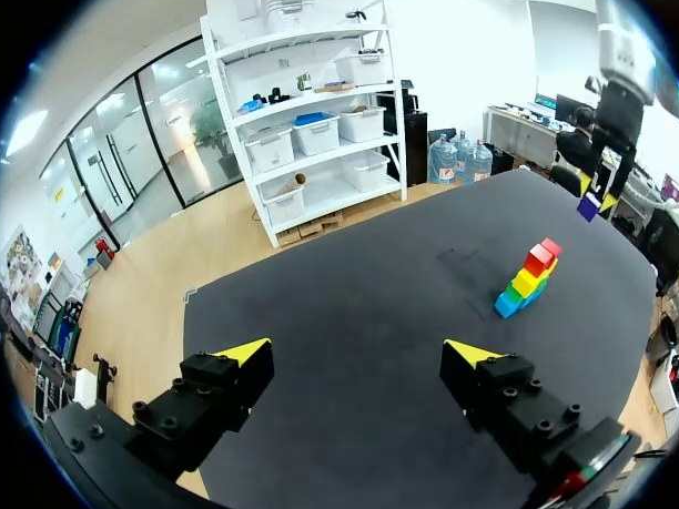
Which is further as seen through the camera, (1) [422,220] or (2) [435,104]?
(2) [435,104]

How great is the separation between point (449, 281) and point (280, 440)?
363mm

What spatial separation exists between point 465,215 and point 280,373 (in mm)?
503

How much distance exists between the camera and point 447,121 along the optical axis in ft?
6.64

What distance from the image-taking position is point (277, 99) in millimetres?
1267

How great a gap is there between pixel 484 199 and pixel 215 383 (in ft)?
2.17

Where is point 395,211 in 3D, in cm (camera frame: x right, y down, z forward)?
(13.2, -10.3, 53.8)

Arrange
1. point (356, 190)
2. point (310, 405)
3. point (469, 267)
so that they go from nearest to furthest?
point (310, 405), point (469, 267), point (356, 190)

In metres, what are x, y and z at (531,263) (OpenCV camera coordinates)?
(0.259, 0.011, 0.237)

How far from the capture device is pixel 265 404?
26.5 cm

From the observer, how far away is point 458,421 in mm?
205

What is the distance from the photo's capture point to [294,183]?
1508mm

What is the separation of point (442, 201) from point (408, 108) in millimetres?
1530

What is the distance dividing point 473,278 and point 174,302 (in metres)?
1.87

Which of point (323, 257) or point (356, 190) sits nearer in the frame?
point (323, 257)

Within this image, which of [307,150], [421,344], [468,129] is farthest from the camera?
[468,129]

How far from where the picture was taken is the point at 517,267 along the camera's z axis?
13.89 inches

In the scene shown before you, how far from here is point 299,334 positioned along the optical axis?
34.5 centimetres

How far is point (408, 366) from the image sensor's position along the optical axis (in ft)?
0.91

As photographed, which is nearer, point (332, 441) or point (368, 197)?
point (332, 441)

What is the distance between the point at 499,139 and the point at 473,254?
3051mm

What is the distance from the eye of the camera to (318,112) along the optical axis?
1.44 metres

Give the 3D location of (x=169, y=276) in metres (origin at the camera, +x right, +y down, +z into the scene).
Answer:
(-1.513, 0.187, 1.660)
